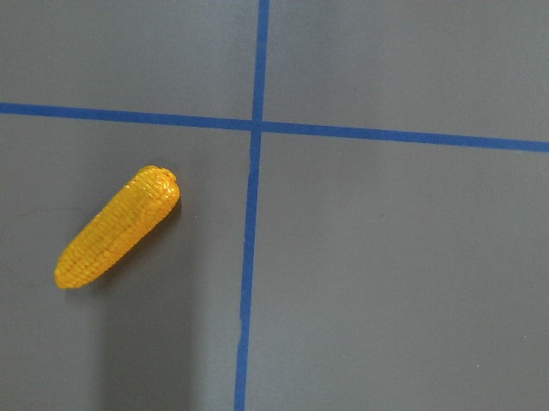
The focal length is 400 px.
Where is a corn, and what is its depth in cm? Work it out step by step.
Pixel: (149, 196)
Opposite edges: (59, 286), (172, 174)
Apparent span = √((172 - 59)² + (286 - 174)²) = 159 px
Real span ≈ 13.6 cm
Depth = focal length × real span / apparent span = 400 × 13.6 / 159 = 34.2 cm
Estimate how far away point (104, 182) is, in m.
0.370
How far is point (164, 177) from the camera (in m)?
0.338
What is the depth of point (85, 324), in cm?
36.6
